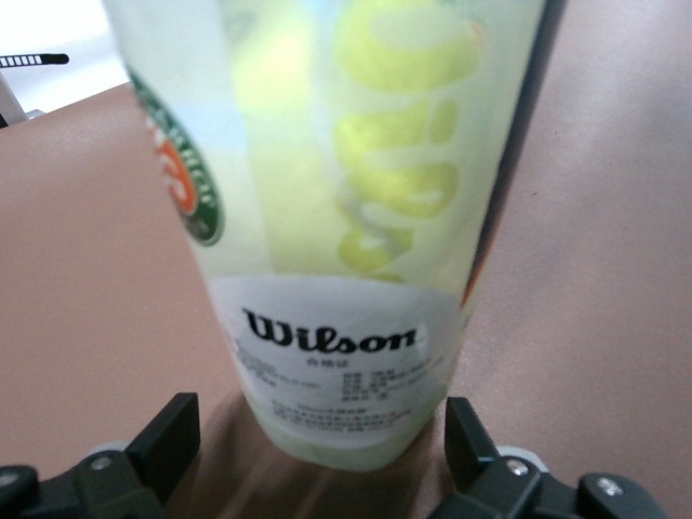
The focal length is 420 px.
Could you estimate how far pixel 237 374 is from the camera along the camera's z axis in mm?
170

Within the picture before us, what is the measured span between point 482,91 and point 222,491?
0.141 m

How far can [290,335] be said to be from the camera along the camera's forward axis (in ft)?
0.291

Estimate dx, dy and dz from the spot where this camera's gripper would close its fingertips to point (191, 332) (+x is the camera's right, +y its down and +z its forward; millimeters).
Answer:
(-59, -32, 20)

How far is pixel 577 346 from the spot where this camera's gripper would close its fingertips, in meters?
0.111

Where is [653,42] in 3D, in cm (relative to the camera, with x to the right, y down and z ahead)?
(31.4, -22.9, 43.0)

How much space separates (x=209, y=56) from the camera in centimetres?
5.8

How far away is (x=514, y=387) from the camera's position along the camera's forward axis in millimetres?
163

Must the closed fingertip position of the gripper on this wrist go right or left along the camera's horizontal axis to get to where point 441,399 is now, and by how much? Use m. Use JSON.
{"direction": "right", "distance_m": 0.045}

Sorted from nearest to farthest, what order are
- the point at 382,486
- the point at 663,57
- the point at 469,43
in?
the point at 469,43
the point at 382,486
the point at 663,57

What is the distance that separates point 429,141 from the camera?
6.6 cm

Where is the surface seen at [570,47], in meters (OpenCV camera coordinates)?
(0.226, -0.222, 0.424)

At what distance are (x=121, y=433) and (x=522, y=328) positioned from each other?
0.545 ft

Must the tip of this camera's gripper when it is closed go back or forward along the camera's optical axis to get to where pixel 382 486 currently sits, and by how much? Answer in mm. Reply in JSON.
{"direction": "back", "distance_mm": 25}

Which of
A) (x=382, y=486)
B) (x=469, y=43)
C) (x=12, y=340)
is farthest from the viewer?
(x=12, y=340)

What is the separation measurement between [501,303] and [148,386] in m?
0.155

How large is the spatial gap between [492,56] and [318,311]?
54 millimetres

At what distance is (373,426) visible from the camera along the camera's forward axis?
0.382 feet

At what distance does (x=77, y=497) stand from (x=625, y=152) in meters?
0.339

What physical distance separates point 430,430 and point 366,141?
0.399 feet

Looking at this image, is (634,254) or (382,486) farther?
(634,254)

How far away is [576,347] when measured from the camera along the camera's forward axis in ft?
0.576

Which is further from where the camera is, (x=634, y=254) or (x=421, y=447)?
(x=634, y=254)

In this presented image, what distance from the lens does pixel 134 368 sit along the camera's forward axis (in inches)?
6.77

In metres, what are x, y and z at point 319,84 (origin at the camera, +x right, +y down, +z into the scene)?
(-0.004, -0.025, 0.059)

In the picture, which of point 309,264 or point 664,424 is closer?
point 309,264

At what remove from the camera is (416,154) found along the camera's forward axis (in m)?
0.067
